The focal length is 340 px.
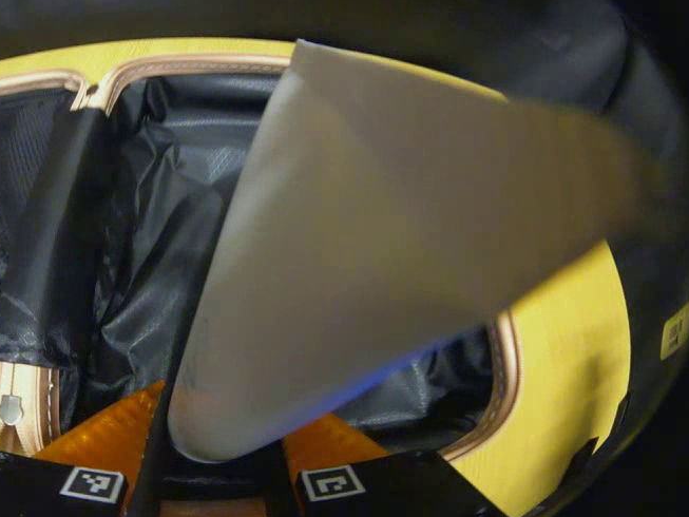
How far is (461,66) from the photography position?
19.41 inches

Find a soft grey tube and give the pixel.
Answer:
(379,251)

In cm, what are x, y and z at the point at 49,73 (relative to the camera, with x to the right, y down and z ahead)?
(-20.3, -16.5, 14.2)

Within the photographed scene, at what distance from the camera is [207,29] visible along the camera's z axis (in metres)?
0.32

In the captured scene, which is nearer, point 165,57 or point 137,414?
point 137,414

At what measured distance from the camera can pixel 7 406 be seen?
0.06m

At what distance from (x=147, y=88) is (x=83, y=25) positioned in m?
0.27

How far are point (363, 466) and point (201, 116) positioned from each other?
0.848 feet

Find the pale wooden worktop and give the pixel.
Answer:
(558, 357)

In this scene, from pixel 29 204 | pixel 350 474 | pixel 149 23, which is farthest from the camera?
pixel 149 23

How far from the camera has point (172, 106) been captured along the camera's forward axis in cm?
20.2

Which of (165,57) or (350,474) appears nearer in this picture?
(350,474)

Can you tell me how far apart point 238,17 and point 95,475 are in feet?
1.63

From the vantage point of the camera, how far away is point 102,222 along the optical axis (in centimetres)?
13.9

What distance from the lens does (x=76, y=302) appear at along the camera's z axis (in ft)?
0.35

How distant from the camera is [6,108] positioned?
4.92 inches

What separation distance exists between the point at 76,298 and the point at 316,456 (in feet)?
0.39

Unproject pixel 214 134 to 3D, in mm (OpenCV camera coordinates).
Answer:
(-89, -104, 218)

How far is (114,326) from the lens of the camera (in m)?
0.14
